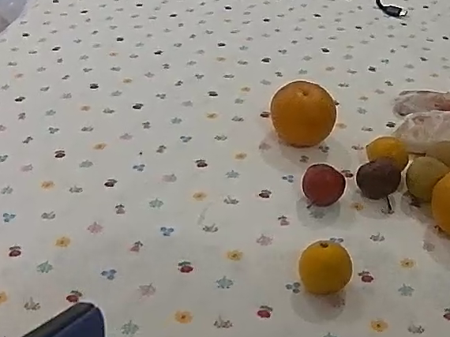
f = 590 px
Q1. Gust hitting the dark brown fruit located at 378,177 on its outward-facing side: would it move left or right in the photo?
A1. Left.

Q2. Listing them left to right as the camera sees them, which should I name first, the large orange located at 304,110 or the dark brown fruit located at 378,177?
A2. The large orange.

